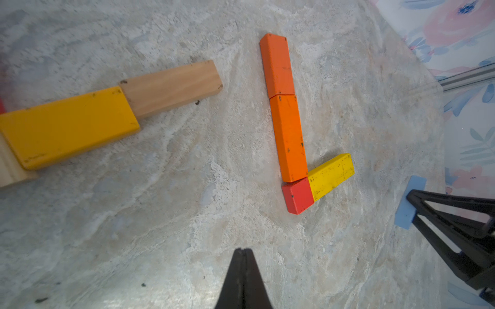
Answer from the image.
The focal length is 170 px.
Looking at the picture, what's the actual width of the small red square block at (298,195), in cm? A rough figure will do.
About 3cm.
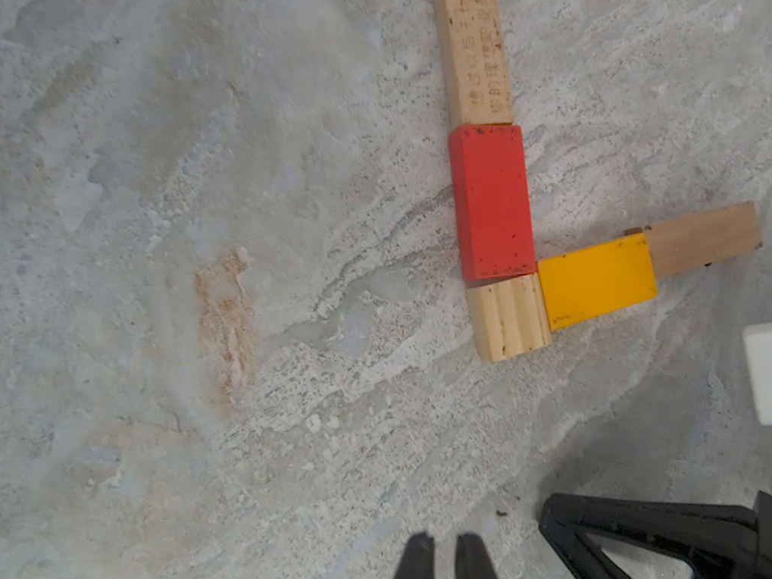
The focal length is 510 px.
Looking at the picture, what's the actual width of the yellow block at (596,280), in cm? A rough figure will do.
About 3cm.
